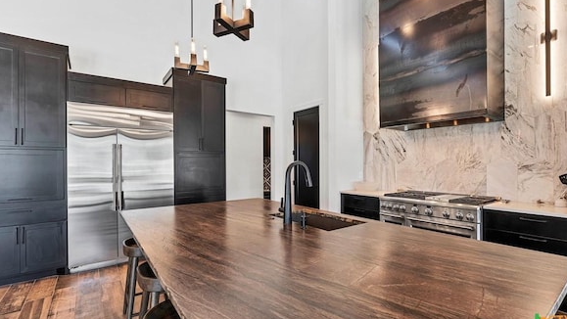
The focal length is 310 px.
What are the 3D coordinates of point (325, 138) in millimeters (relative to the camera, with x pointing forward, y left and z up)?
(4515, -628, 311)

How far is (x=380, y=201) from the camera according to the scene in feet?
11.7

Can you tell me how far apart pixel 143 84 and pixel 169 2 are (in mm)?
1630

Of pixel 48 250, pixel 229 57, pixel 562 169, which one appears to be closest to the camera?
pixel 562 169

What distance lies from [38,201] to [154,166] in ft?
3.83

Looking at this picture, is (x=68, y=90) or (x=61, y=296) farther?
(x=68, y=90)

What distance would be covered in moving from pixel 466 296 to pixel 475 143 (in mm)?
3103

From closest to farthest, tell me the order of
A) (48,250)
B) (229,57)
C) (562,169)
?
(562,169), (48,250), (229,57)

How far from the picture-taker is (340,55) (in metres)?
4.31

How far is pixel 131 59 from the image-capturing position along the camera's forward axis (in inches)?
171

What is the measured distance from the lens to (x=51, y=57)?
3336 mm

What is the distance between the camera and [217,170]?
4.46 metres

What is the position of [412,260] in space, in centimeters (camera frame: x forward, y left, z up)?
(114, -49, -38)

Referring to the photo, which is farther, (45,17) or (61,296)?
(45,17)

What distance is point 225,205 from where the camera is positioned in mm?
2668

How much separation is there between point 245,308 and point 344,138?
12.3ft

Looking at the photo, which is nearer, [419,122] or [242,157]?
[419,122]

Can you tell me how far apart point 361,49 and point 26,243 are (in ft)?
15.7

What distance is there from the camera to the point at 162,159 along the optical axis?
13.0 ft

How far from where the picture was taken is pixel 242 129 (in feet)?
18.5

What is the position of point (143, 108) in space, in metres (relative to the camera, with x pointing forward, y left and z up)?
(3.89, 1.74, 0.64)

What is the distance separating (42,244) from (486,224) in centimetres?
438

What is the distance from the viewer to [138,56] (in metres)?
4.38
